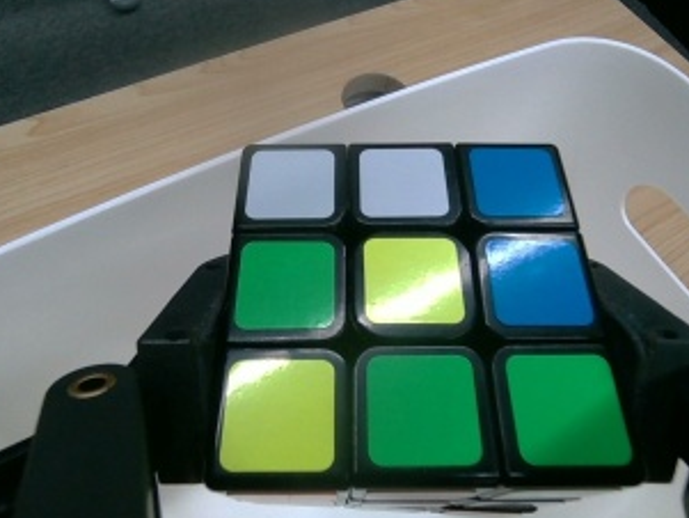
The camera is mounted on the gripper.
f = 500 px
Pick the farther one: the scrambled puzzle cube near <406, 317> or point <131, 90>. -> point <131, 90>
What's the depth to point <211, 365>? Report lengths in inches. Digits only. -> 2.9
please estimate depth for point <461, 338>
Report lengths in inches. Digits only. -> 3.0
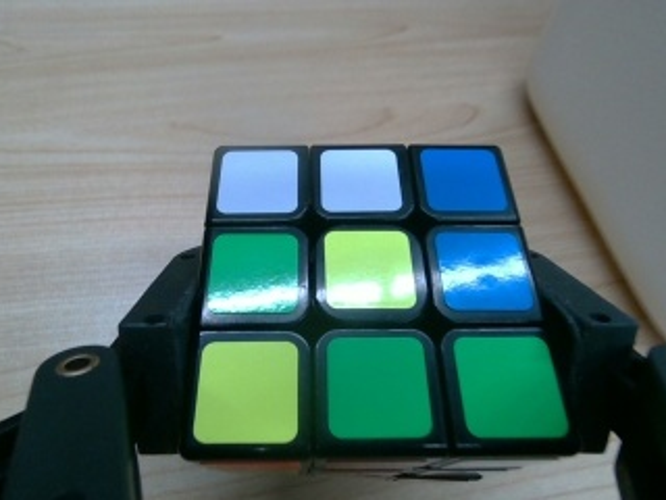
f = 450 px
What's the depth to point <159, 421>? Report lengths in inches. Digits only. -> 2.8
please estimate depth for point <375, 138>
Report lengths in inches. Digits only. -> 7.9
